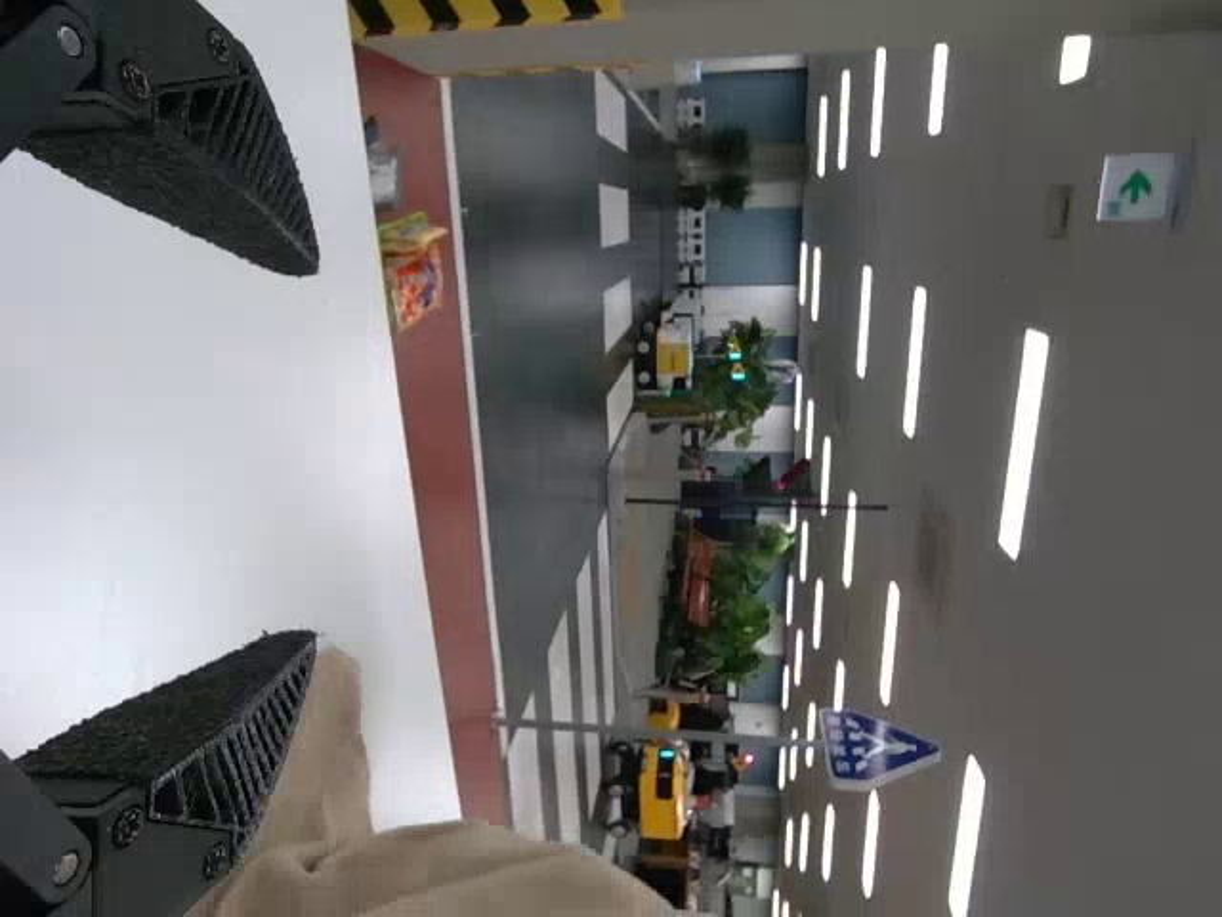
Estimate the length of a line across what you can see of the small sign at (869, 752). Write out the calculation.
Actual span ≈ 47.1 cm
Endpoints: (826, 749), (940, 758)
Apparent span = √((940 − 826)² + (758 − 749)²) = 114 px
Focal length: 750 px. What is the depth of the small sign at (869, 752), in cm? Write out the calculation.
Distance = focal length × actual span / apparent span = 750 × 47.1 / 114 = 309.9 cm
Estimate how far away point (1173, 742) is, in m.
2.746
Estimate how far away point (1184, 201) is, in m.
2.642
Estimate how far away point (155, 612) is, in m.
0.357
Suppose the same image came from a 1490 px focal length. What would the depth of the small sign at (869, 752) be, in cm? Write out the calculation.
Distance = focal length × actual span / apparent span = 1490 × 47.1 / 114 = 615.6 cm
